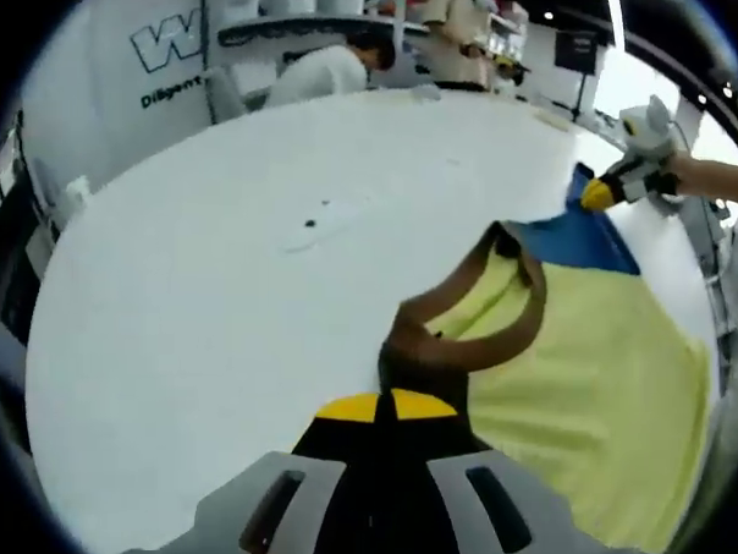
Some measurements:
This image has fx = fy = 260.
(1) what is distance of the spot at pixel <533, 273> to the camera
[cm]
Solution: About 16.9cm.
(2) Estimate depth: the spot at pixel <434, 356>. [cm]
Solution: About 13.0cm.
(3) At what distance from the camera does the spot at pixel <341, 319> appear, in cm?
Solution: About 16.8cm.
